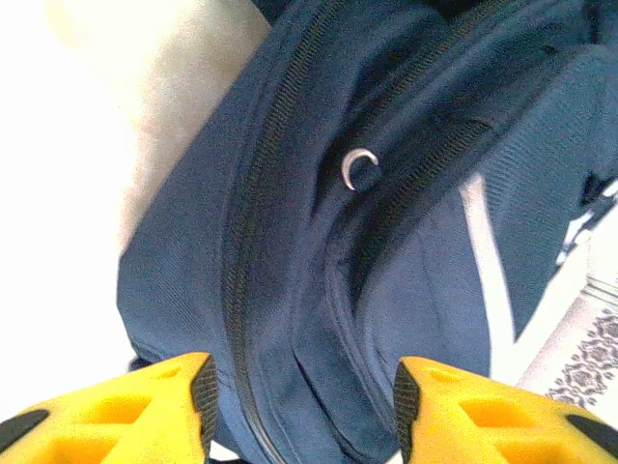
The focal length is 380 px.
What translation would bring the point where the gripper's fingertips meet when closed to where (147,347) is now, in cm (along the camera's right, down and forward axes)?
(-7.9, 2.2, 9.6)

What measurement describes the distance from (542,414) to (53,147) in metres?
0.174

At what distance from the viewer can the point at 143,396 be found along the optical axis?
0.234 feet

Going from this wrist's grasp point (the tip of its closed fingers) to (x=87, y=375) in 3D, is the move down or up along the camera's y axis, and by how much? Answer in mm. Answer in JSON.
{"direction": "down", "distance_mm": 37}

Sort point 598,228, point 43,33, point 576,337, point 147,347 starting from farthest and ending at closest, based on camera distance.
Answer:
1. point 576,337
2. point 598,228
3. point 147,347
4. point 43,33

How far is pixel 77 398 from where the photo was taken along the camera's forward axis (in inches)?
2.69

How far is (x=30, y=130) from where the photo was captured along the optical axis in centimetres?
14.1

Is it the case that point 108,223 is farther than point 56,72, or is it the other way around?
point 108,223

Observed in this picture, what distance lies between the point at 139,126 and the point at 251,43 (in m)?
0.065

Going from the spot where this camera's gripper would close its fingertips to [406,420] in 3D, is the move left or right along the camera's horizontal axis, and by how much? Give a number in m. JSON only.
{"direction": "right", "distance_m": 0.023}

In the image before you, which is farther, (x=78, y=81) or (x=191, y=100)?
(x=191, y=100)

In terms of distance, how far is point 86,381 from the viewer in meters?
0.192

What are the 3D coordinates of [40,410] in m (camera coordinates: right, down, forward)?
(-0.045, 0.030, 0.065)

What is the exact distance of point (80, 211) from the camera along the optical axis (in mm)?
162

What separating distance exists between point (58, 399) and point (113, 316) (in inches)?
5.12

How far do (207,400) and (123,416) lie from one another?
19mm

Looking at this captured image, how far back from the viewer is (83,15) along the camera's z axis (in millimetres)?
138

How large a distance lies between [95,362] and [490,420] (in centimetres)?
18.7

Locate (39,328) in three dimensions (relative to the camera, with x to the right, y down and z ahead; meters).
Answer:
(-0.119, 0.042, 0.169)

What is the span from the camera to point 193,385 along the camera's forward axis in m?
0.077

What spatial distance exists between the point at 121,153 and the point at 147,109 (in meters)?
0.022

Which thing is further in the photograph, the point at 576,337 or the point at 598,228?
the point at 576,337

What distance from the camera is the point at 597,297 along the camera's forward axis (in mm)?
782

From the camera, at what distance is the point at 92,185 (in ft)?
0.527

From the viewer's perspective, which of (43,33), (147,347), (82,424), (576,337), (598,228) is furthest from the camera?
(576,337)

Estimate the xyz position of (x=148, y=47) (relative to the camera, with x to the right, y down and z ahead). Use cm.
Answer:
(-6.3, -7.7, 15.4)

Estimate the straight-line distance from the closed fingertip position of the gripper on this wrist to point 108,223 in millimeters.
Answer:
124
